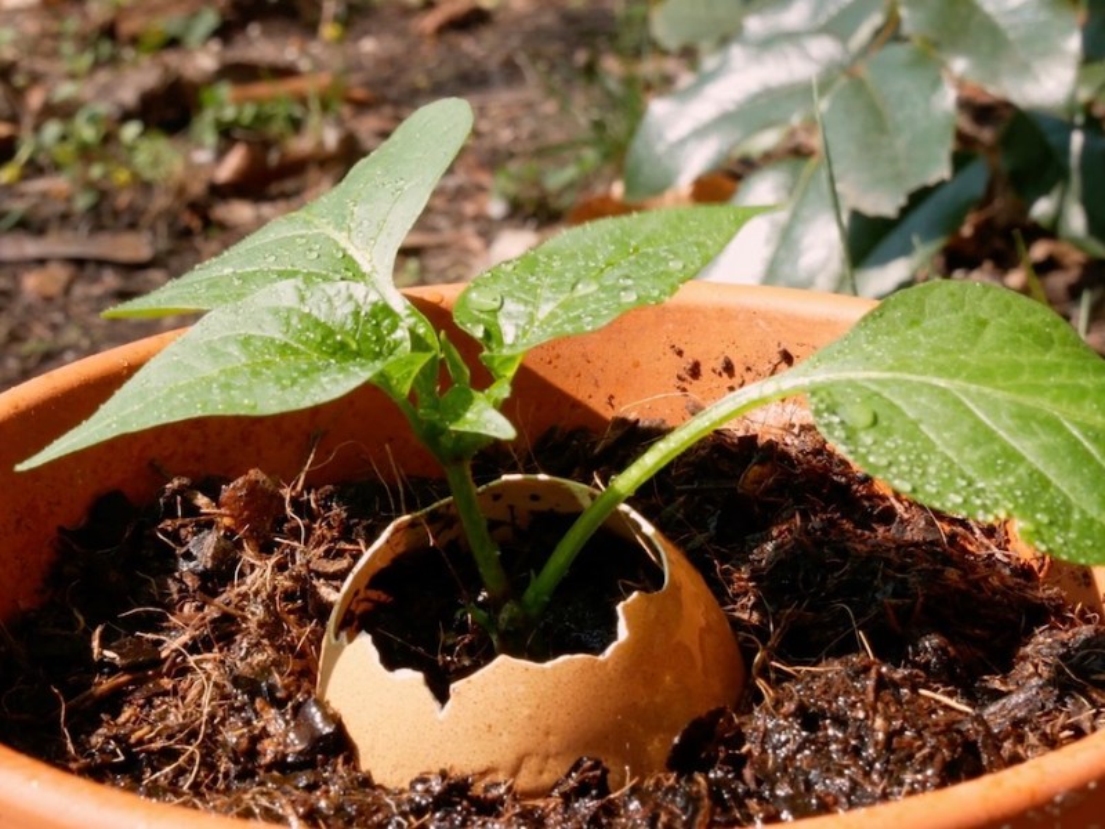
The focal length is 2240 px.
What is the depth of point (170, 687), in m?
0.27
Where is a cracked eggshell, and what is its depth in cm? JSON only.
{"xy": [539, 695], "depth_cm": 23.9}
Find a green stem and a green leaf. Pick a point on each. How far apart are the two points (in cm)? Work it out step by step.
Green stem: at (648, 471), depth ≈ 24.3 cm
Green leaf: at (263, 364), depth ≈ 23.4 cm
Offset across the image ≈ 4.2 cm
Depth offset = 24.3 - 23.4 = 0.9 cm
Total distance = √(offset across the image² + depth offset²) = √(4.2² + 0.9²) = 4.3 cm
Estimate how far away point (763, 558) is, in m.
0.28
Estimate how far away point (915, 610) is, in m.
0.26
